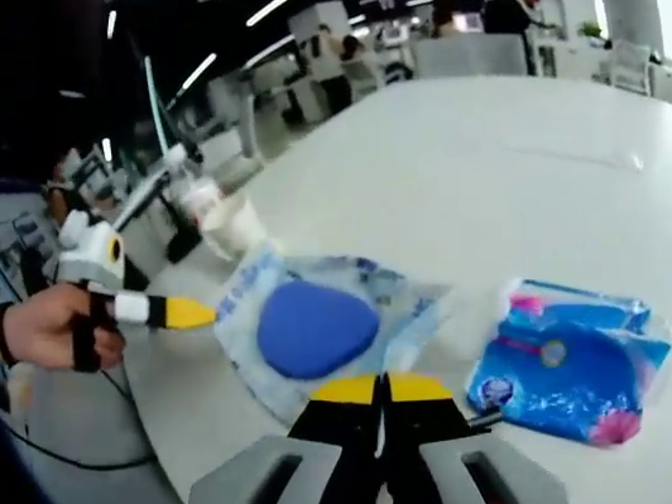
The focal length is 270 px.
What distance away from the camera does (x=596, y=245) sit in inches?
6.09

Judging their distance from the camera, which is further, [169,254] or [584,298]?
[169,254]

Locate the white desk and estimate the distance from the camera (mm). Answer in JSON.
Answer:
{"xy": [550, 145], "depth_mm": 277}

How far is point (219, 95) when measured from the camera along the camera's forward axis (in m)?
3.904

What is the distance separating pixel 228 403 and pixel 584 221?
1.256 feet

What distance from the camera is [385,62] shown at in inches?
97.39

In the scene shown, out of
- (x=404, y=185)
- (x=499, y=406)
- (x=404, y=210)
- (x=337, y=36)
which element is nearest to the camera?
(x=499, y=406)

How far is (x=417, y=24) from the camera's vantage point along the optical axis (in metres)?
2.481

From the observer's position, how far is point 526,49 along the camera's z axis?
150.1cm

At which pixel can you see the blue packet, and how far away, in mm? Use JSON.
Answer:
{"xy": [569, 365], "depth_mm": 107}

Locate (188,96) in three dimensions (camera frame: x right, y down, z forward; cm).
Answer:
(-274.5, -272.0, 368.2)

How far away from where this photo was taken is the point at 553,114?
1.116ft

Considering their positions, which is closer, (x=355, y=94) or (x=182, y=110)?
(x=355, y=94)

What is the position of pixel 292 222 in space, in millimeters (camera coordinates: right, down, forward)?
(-62, -41, 375)

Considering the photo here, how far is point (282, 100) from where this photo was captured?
12.768 ft

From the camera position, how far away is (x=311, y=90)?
11.034 ft

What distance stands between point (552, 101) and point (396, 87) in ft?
1.947

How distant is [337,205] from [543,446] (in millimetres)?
345

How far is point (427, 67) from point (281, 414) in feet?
3.808
